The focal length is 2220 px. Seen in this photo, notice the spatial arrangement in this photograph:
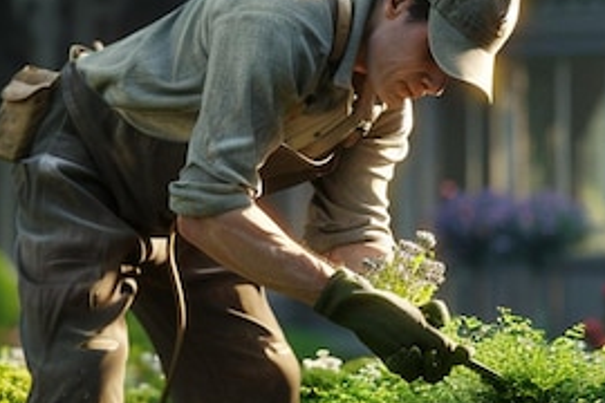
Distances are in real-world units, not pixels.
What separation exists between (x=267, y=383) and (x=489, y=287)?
429 inches

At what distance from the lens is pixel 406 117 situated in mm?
6004

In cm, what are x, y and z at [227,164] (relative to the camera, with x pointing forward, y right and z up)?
(505, -17, 8)

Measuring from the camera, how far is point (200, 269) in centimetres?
605

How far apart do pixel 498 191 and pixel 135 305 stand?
11.5m

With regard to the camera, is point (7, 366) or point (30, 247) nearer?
point (30, 247)

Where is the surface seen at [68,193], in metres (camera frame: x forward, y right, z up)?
(5.67, -0.59, 0.02)

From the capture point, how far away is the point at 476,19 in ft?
16.8

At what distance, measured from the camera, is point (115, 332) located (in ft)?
18.5

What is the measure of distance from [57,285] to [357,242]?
0.87 m

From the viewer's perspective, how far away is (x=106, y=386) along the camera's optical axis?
18.4ft

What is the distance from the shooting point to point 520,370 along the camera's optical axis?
6.14m

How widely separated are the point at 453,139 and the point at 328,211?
39.3ft

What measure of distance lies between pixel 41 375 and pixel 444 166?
12.5 m

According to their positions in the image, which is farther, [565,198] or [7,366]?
[565,198]

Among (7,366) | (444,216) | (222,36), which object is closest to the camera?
(222,36)

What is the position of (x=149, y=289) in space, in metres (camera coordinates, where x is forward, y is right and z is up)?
(6.03, -0.42, -0.24)

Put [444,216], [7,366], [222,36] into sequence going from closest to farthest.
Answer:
[222,36] → [7,366] → [444,216]

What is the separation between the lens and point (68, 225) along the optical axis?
5640mm

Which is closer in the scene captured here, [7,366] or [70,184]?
[70,184]

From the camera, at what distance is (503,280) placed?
55.4 ft

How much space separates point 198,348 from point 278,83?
1.17 metres
